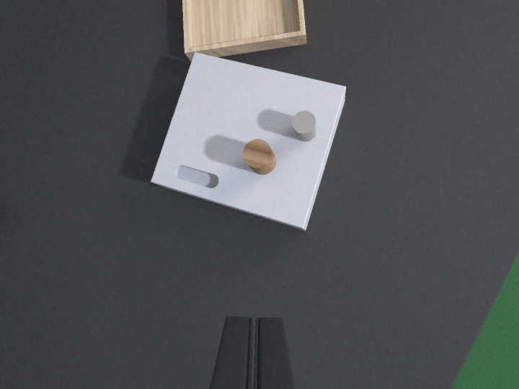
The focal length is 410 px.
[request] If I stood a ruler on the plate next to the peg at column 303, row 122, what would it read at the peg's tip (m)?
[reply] 0.019
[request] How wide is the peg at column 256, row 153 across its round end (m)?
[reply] 0.018
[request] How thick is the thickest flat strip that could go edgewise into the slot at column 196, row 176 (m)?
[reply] 0.010
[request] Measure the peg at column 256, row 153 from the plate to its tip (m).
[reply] 0.023
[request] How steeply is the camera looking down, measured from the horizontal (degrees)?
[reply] 77
